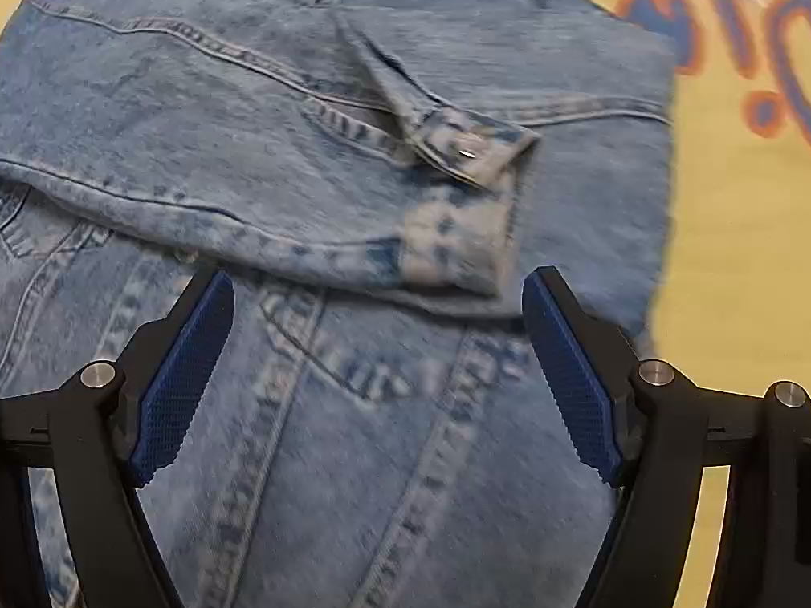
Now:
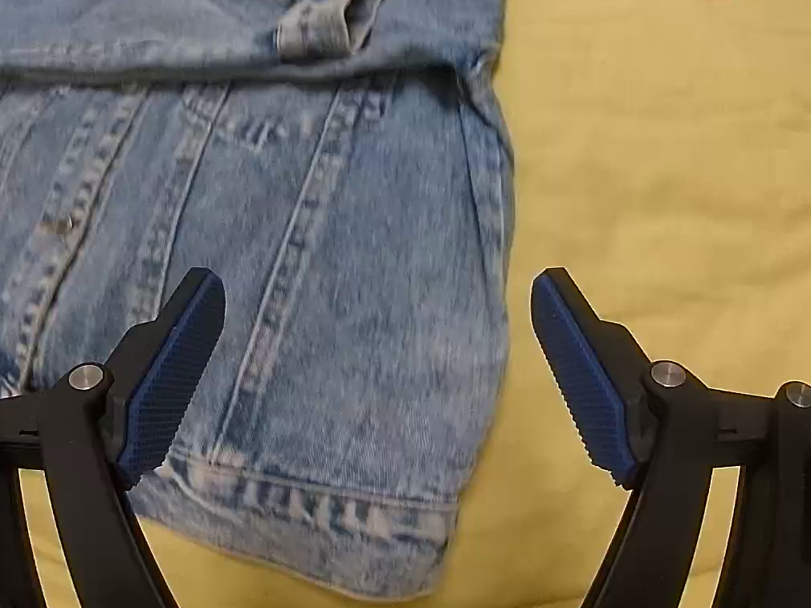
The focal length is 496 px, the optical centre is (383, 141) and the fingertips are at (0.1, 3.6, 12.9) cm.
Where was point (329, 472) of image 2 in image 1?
out of view
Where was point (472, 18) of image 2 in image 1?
[641, 237]
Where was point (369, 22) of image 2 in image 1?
[517, 234]
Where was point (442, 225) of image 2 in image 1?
[580, 522]
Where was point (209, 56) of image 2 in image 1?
[302, 260]
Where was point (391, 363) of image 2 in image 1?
out of view
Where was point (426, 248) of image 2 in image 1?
[559, 543]
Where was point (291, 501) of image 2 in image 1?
out of view
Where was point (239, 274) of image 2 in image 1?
[338, 549]
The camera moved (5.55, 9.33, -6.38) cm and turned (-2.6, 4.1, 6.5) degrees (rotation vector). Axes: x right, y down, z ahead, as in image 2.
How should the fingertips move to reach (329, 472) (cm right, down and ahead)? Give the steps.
Match in image 1: out of view, so can't triangulate
Depth ~ 15.9 cm
Right of the camera ~ -2.1 cm
Down from the camera ~ 12.7 cm
From the fingertips = (right, down, depth) - fingertips = (-2.1, 12.7, 15.9) - (0.1, 3.6, 12.9) = (-2.2, 9.1, 3.0) cm
Between the fingers? no
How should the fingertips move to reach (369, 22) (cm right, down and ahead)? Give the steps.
Match in image 1: (517, 234)
Lens distortion: small
With the camera's turn undone = (517, 234) rotated by (2.6, -4.1, -6.5) degrees = (487, 196)
Disparity in y = 196 - 22 = 174 px
Pixels from centre = 196 - 141 = 55 px
Depth = (focal length * move down - pixels from centre * move ahead) / disparity = (496 * 9.33 - 55 * (-6.38)) / 174 = (4627.68 - (-350.9)) / 174 = 4978.58 / 174 = 28.6 cm
Right of the camera = (x - centre x) * depth / focal length = (369 - 383) * 28.6 / 496 = -0.8 cm
Down from the camera = (y - centre y) * depth / focal length = (22 - 141) * 28.6 / 496 = -6.9 cm
From the fingertips = (right, down, depth) - fingertips = (-0.8, -6.9, 28.6) - (0.1, 3.6, 12.9) = (-0.9, -10.5, 15.7) cm
Between the fingers? no
